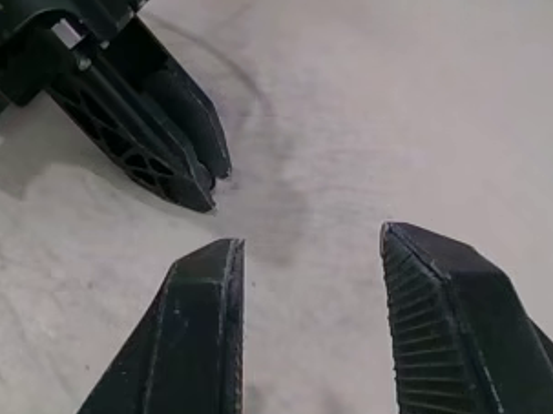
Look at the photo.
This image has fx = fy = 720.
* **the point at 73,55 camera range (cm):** 21.6
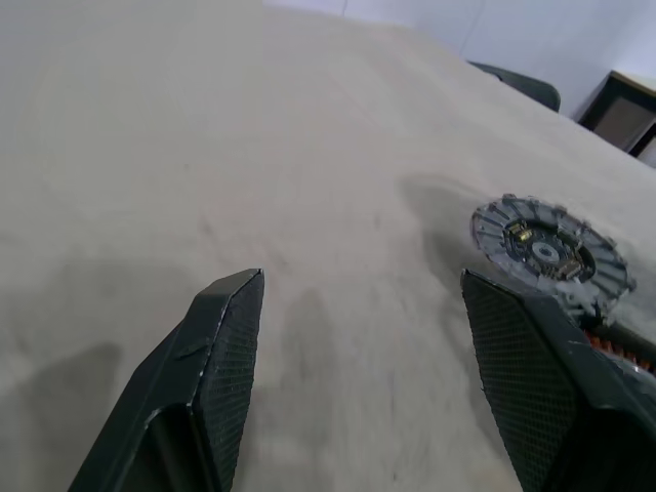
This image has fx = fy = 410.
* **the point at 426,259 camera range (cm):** 20.0
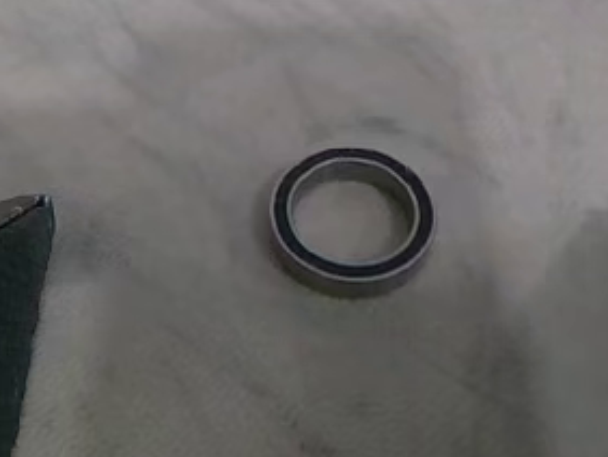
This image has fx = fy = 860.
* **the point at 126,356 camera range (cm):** 9.6
